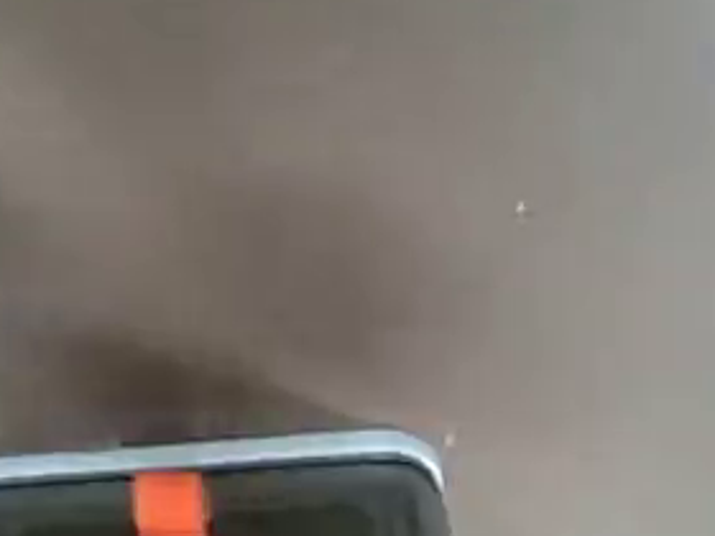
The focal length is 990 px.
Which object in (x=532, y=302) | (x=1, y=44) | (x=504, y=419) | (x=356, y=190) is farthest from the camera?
(x=504, y=419)

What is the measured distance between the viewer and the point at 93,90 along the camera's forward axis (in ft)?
0.608

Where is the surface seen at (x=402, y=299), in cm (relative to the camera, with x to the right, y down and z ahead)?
(0.9, 0.7, 22.3)

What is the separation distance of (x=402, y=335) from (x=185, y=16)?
0.089 m

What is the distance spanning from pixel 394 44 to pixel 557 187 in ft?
0.155

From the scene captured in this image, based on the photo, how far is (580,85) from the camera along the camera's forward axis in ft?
0.643

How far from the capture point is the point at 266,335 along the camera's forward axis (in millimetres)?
226

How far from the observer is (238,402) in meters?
0.237

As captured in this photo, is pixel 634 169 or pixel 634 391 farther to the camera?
pixel 634 391

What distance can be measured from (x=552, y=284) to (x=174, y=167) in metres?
0.087

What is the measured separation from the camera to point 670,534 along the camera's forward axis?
0.923 ft

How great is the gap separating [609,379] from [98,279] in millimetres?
122

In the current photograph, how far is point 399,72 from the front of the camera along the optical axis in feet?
0.624

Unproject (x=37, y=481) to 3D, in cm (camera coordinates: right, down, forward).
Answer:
(-7.9, 5.3, 23.4)

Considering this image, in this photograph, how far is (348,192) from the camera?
0.673 feet

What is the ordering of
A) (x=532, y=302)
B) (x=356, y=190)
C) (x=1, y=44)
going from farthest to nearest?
(x=532, y=302), (x=356, y=190), (x=1, y=44)

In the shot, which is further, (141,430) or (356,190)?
(141,430)

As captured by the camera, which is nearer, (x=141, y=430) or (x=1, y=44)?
(x=1, y=44)

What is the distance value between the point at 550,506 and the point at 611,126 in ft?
0.373

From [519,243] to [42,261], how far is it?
102 mm

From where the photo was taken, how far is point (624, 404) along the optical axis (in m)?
0.248

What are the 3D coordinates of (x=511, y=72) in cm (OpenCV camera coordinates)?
(2.8, -3.6, 19.3)

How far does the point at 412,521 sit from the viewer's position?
0.748 ft
